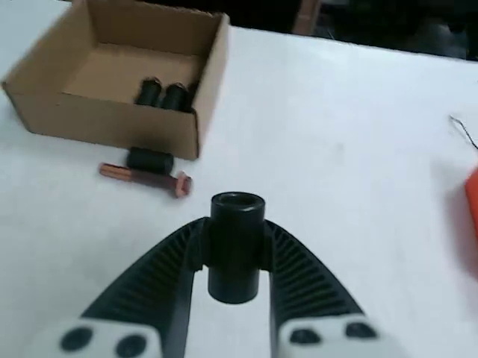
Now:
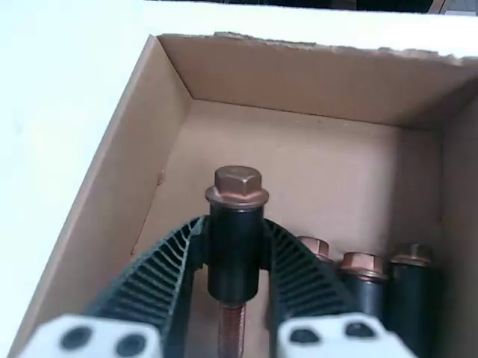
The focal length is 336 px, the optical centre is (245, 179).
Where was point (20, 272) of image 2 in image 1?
out of view
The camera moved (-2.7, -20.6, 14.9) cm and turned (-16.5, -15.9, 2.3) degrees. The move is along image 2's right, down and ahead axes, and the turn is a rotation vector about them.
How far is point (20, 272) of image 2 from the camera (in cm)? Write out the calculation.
In image 1: out of view, so can't triangulate
Depth ≈ 18.5 cm
